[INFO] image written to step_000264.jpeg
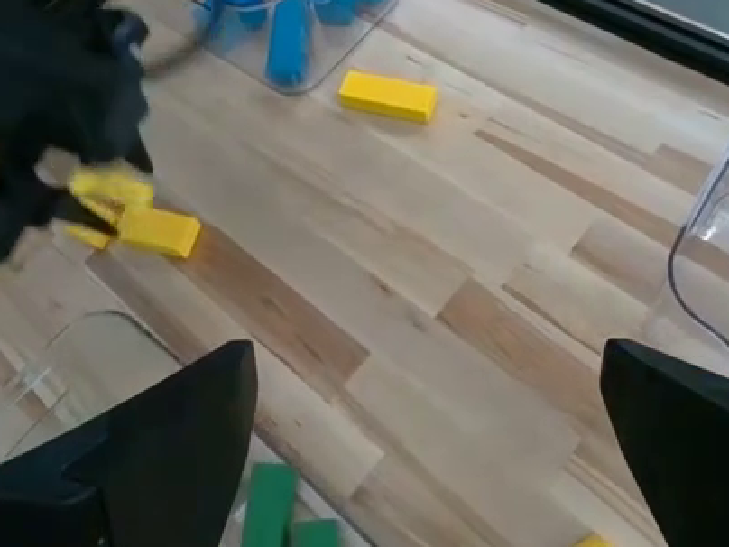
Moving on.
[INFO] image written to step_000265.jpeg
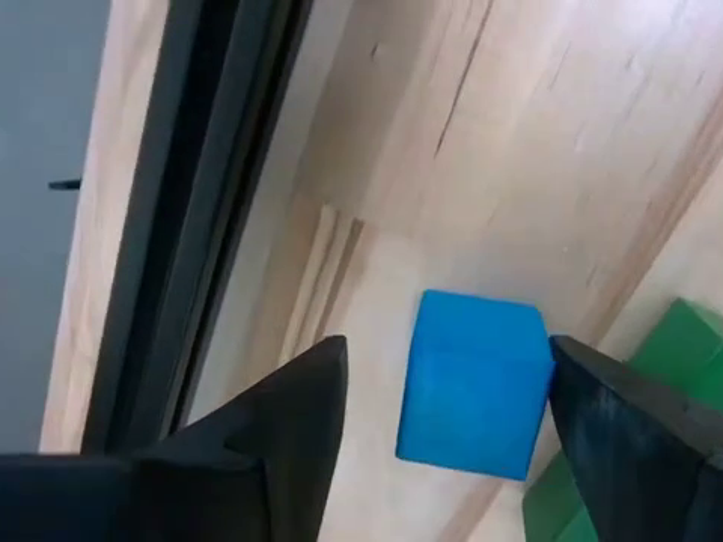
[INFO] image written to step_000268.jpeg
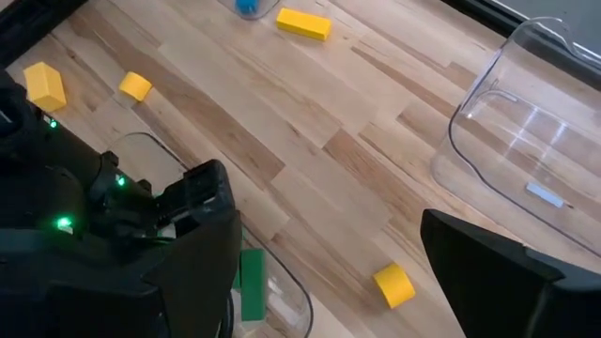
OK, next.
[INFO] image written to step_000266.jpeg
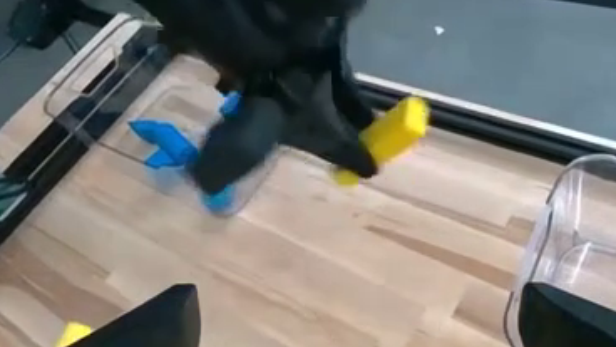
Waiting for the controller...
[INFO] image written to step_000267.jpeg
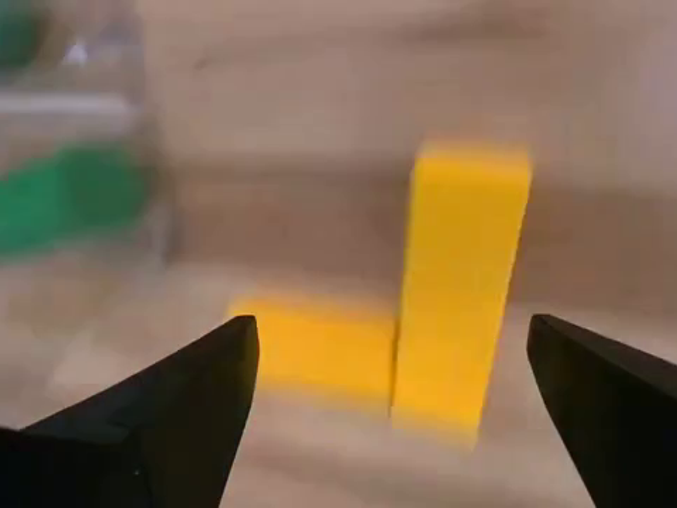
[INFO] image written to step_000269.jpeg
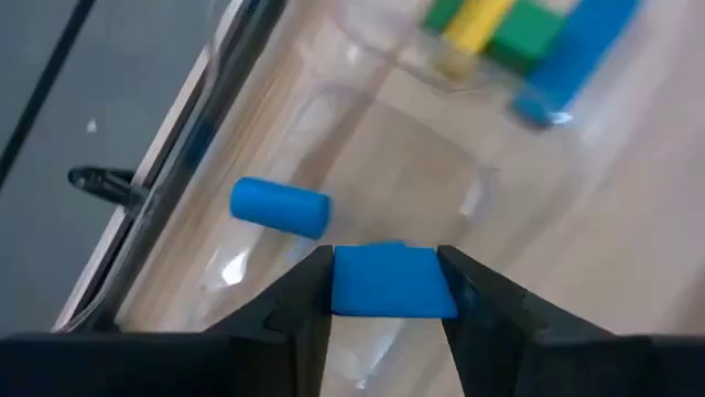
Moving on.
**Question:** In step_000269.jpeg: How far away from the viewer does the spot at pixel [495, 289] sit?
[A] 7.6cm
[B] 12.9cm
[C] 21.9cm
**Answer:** A

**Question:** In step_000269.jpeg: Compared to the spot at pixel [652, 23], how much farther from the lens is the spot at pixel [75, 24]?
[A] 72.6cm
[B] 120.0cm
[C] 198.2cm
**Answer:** B

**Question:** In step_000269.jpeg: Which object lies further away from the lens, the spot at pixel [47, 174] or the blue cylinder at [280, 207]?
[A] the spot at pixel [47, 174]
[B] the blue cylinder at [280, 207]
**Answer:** A

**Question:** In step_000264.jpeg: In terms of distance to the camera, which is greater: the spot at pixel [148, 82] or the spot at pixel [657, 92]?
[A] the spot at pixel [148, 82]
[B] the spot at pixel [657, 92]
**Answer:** A

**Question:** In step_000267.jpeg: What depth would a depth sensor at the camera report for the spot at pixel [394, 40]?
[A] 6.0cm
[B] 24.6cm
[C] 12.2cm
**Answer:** C

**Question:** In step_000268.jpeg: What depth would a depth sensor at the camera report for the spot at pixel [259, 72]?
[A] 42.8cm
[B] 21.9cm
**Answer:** A

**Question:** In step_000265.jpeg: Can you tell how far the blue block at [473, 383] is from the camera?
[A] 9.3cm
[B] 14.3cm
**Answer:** A

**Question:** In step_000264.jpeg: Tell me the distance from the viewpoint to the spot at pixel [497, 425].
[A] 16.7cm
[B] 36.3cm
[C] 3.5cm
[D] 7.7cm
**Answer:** B

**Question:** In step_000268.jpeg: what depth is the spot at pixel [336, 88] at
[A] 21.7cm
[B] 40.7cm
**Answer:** B

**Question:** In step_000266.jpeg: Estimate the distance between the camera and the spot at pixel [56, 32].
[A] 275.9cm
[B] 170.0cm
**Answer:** A

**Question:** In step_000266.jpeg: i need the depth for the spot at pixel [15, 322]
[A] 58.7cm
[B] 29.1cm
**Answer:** A

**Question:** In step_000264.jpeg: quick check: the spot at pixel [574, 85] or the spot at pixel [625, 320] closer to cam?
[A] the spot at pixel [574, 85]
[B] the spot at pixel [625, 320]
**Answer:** B

